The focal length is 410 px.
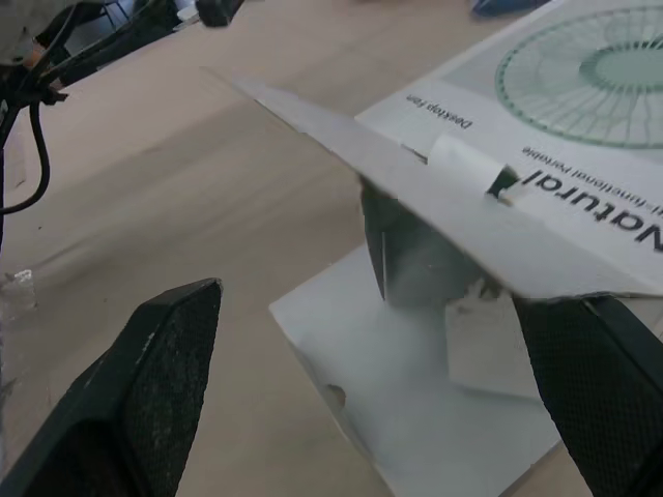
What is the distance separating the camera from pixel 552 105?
168mm

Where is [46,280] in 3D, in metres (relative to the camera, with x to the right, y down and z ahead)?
(-0.247, 0.024, 0.343)

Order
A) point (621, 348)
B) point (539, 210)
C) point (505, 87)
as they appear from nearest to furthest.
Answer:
1. point (621, 348)
2. point (539, 210)
3. point (505, 87)

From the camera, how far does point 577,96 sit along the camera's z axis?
0.17 metres

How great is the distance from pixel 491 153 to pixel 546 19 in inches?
4.42

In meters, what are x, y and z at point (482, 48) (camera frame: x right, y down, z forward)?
(0.079, -0.108, 0.214)

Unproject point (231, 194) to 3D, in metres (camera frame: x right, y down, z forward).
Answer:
(-0.087, -0.049, 0.344)

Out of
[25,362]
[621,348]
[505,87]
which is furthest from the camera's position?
[25,362]

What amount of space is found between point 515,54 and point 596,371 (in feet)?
0.61

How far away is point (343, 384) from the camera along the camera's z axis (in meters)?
0.21

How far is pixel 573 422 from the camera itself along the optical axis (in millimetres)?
72

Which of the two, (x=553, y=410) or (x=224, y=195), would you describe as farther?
(x=224, y=195)

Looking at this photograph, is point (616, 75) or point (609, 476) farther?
point (616, 75)

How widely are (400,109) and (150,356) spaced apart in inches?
6.75

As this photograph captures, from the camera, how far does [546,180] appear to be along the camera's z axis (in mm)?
144

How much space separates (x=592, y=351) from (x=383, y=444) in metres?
0.14

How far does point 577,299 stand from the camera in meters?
0.07

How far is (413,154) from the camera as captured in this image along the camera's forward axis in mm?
174

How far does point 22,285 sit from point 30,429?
148 mm

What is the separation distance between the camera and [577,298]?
71 millimetres

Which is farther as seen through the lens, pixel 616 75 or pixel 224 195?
pixel 224 195

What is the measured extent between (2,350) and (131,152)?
230 mm

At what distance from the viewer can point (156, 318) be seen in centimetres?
6.9
